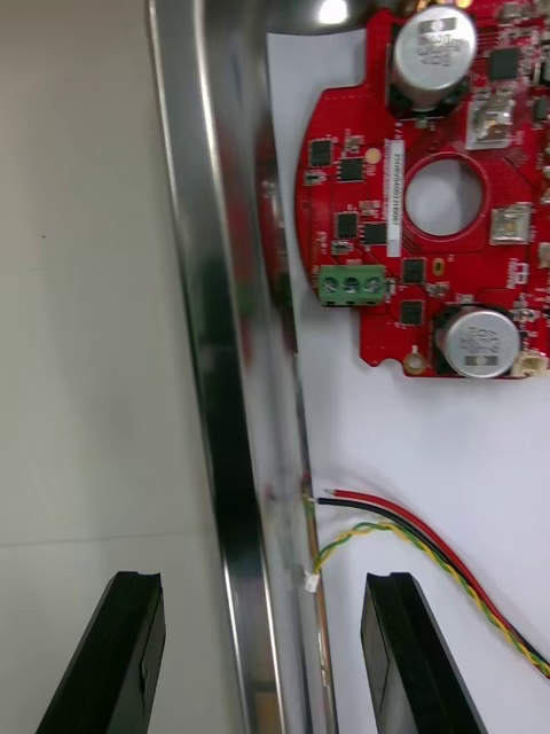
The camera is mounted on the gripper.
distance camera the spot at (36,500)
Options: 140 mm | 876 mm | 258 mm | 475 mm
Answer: 140 mm
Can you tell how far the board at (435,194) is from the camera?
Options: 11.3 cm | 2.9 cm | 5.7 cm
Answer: 11.3 cm
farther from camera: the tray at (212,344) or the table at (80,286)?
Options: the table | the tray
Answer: the table
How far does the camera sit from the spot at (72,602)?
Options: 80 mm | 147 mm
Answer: 147 mm
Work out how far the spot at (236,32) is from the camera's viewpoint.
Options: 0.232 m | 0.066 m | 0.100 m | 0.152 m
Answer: 0.100 m
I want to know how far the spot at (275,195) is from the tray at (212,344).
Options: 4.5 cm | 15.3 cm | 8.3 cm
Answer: 4.5 cm
